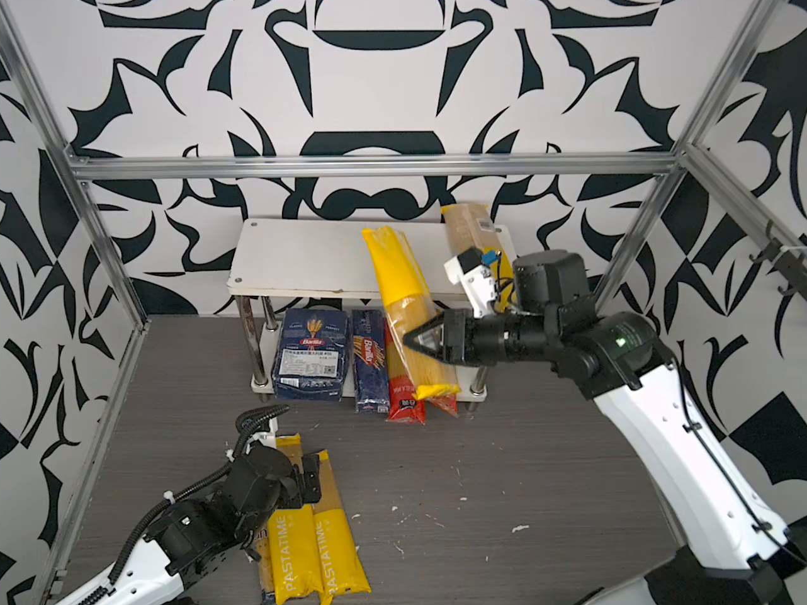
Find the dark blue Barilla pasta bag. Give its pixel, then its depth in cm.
(310, 344), 99.6 cm
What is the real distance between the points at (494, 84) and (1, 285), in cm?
91.5
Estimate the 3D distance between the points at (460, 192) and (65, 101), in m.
0.779
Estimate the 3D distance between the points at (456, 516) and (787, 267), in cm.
64.6
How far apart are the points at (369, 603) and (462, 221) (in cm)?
68.7
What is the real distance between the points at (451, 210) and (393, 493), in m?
0.556
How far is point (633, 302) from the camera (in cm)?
111.0
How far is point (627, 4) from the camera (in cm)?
76.1
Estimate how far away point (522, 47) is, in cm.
80.8
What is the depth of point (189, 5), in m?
0.761
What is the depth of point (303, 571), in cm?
78.6
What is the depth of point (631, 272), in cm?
112.2
